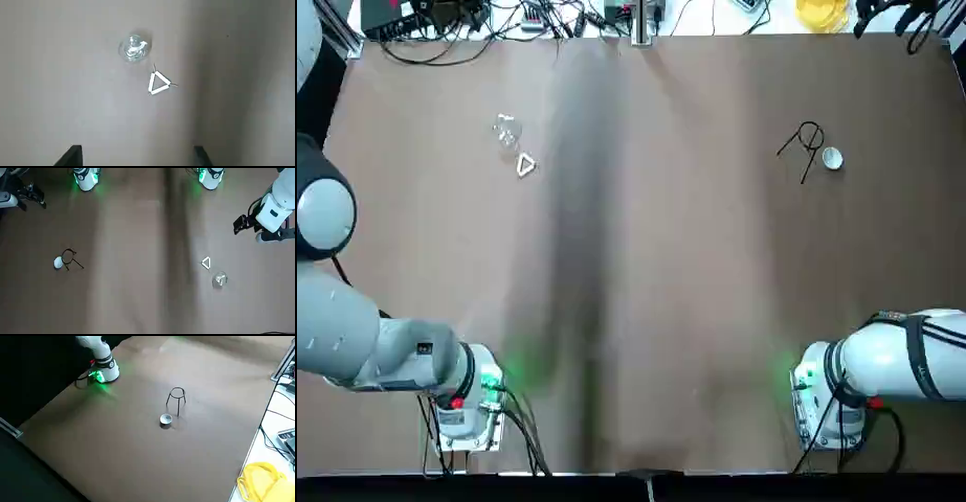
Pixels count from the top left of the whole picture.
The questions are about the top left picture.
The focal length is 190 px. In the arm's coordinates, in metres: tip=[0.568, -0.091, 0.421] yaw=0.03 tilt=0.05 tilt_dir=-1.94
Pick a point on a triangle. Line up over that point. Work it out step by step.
Triangle: pixel (153, 82)
Where the gripper would land: (151, 80)
Gap right in the image ~ 0.006 m
Gap up in the image ~ -0.007 m
Image right, in the arm's axes = (cos(yaw), sin(yaw)) = (cos(0.03), sin(0.03)) = (1.000, 0.030)
Image up, in the arm's axes = (-sin(yaw), cos(yaw)) = (-0.030, 1.000)
Move = gap right * image right + gap up * image up = 0.006 * (1.000, 0.030) + (-0.007) * (-0.030, 1.000) = (0.006, -0.007) m
Target = tip + move = (0.568, -0.091) + (0.006, -0.007) = (0.574, -0.098) m
Length of the move = sqrt(0.006**2 + (-0.007)**2) = 0.009 m
Lined up before moving (within 0.02 m)? 0.009 < 0.02, so yes
